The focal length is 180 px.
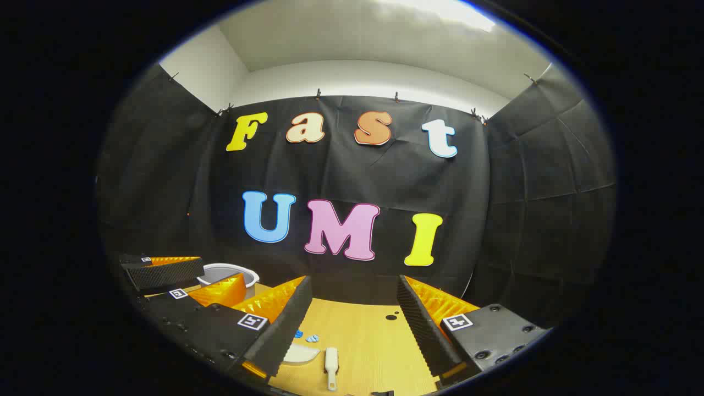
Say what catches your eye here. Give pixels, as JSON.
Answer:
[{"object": "blue scraps", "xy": [312, 337]}, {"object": "broom", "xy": [330, 363]}]

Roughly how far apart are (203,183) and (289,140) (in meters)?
0.63

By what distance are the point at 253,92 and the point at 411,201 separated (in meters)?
1.41

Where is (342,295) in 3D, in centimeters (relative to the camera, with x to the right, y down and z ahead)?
(-5.5, 53.9, 78.6)

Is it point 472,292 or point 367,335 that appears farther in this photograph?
point 472,292

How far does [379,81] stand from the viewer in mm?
893

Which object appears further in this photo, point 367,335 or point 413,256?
point 413,256

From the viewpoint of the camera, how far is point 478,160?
31.44 inches

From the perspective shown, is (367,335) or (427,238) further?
(427,238)

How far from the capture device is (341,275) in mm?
790

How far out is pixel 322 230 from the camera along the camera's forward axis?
0.80 meters

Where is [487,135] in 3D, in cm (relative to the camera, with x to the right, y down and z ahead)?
(86.1, -49.1, 80.7)

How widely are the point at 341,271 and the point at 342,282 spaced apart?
7.1 centimetres

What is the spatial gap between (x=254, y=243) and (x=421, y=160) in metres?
0.99

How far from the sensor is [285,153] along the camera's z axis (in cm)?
83.8

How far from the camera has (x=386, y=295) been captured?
0.78 meters

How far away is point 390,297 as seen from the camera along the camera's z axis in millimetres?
781

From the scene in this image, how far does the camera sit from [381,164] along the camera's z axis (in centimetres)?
80.7
